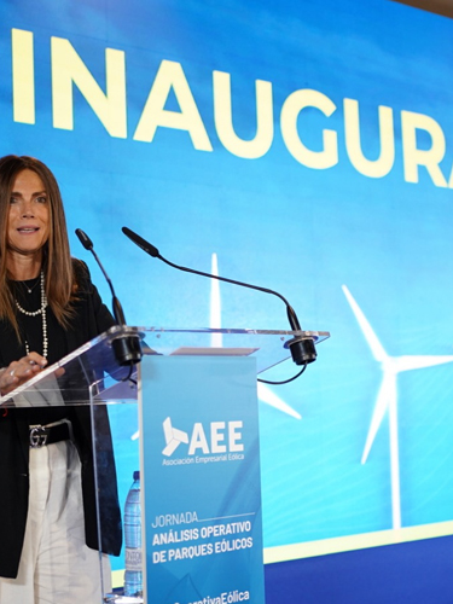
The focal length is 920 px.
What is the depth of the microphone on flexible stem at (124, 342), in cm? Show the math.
Edge pixels: (82, 229), (125, 366)
Real size ≈ 22.9 cm
Size in the image = √((125 - 82)² + (366 - 229)²) = 144 px
Distance = focal length · real size / size in the image = 920 · 22.9 / 144 = 146.3 cm
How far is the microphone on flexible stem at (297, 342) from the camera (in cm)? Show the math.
Edge pixels: (126, 227), (310, 363)
Real size ≈ 43.3 cm
Size in the image = √((310 - 126)² + (363 - 227)²) = 229 px
Distance = focal length · real size / size in the image = 920 · 43.3 / 229 = 174.0 cm
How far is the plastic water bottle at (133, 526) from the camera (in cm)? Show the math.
Edge pixels: (133, 472), (134, 596)
Real size ≈ 25.1 cm
Size in the image = √((134 - 133)² + (596 - 472)²) = 124 px
Distance = focal length · real size / size in the image = 920 · 25.1 / 124 = 186.2 cm
